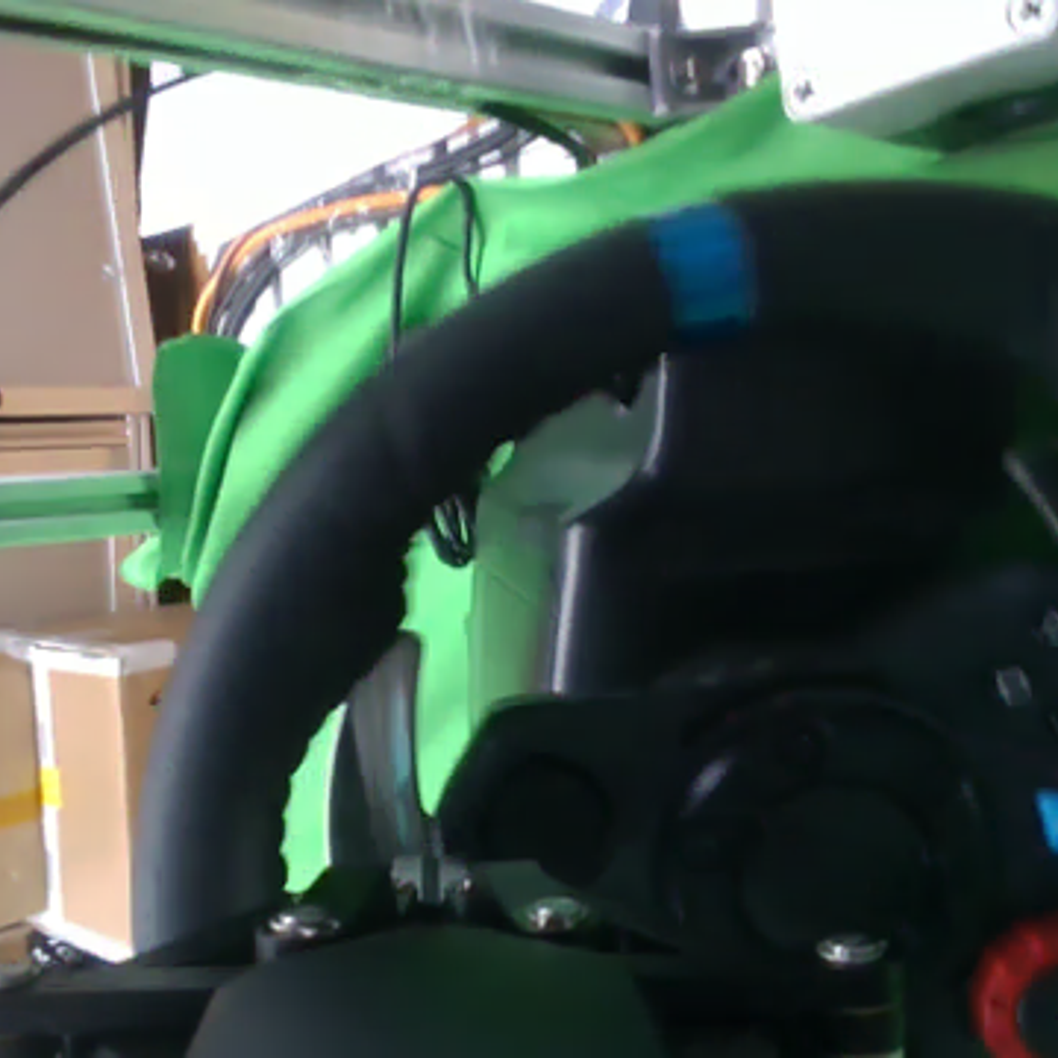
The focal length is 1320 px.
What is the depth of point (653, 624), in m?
0.32
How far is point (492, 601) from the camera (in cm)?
40.6
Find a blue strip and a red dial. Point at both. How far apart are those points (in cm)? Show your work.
Blue strip: at (700, 265), depth ≈ 23.5 cm
Red dial: at (1056, 974), depth ≈ 26.3 cm
Offset across the image ≈ 15.4 cm
Depth offset = 26.3 − 23.5 = 2.8 cm
Distance = √(offset across the image² + depth offset²) = √(15.4² + 2.8²) = 15.7 cm
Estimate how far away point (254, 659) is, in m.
0.24
